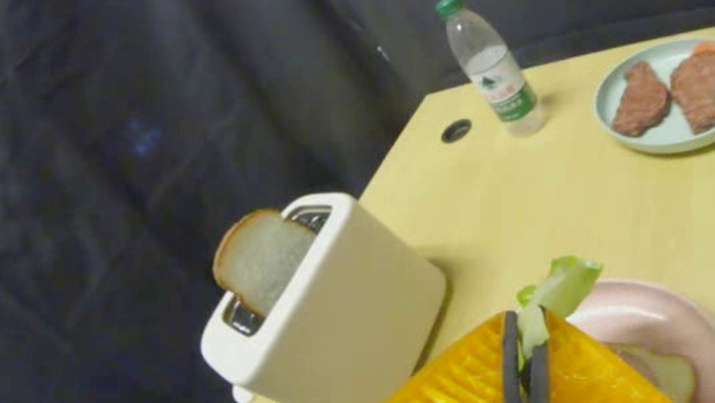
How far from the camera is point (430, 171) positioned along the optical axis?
64.6 cm

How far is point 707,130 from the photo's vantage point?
1.119 feet

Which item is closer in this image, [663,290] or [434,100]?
[663,290]

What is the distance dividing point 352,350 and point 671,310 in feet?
0.842

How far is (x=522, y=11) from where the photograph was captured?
2.232 feet

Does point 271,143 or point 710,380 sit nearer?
point 710,380

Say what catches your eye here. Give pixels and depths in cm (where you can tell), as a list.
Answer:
- pink plate (662, 318): 26.4 cm
- toaster (332, 311): 33.9 cm
- water bottle (492, 68)
- leafy greens (559, 286)

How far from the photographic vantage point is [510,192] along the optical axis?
0.501m

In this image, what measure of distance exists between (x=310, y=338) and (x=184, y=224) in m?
0.569

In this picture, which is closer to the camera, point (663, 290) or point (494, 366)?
point (494, 366)

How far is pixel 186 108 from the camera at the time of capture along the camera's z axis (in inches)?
31.36

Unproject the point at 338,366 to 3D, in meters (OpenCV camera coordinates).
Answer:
(-0.027, 0.153, 0.341)

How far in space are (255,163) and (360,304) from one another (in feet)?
1.908

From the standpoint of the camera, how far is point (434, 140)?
704mm

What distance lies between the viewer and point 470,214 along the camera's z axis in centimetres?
52.1

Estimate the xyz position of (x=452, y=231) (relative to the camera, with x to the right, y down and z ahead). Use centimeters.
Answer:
(11.3, 4.2, 52.0)

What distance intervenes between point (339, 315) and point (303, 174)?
61.0cm

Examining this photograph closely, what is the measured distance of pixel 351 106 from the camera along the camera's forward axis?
3.087 ft
